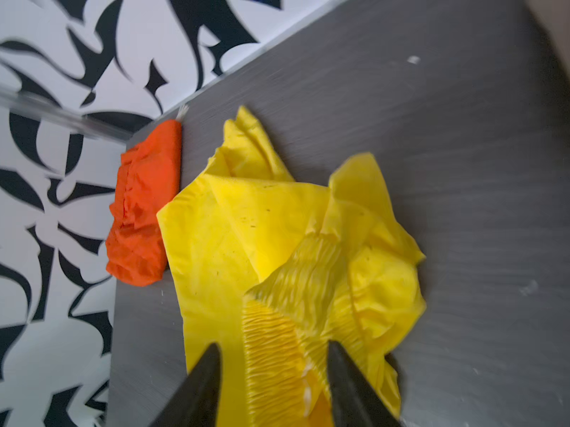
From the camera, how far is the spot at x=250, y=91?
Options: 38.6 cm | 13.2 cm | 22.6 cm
38.6 cm
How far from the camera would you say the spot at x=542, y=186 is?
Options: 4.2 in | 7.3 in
7.3 in
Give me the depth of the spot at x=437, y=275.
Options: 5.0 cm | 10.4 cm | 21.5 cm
21.5 cm
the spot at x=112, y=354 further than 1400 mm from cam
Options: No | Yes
No
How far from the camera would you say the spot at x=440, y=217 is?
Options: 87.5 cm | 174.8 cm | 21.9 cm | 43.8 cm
21.9 cm
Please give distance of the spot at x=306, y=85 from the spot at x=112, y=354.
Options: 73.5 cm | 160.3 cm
73.5 cm
